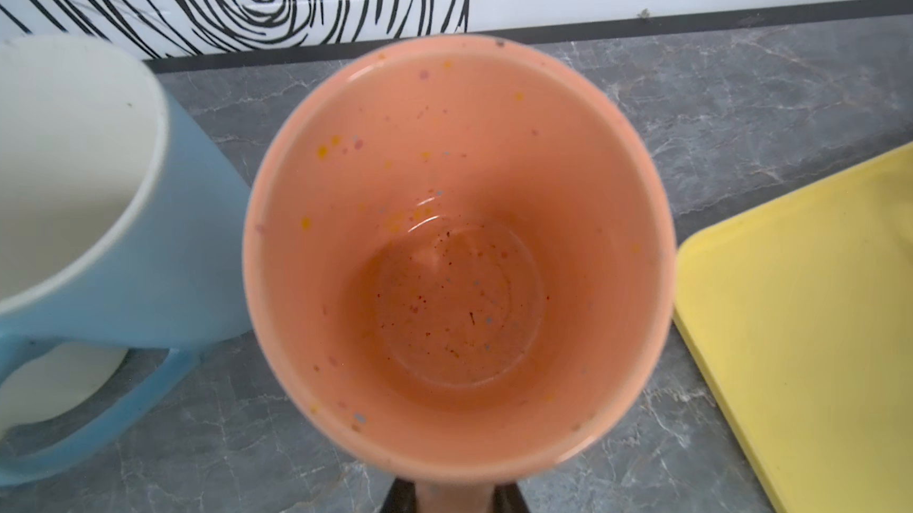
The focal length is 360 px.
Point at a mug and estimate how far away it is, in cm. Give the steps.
Position in the image: (44, 119)
Endpoints: (100, 40), (100, 447)
Size in pixels = 447 − 40 = 407 px
True size ≈ 12.1 cm
Distance = focal length × true size ÷ size in pixels = 360 × 12.1 ÷ 407 = 10.7 cm
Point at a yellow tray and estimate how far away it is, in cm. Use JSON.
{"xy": [820, 313], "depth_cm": 18.8}
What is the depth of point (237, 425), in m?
0.17
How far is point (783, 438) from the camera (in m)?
0.17
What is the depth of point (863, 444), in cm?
16.9
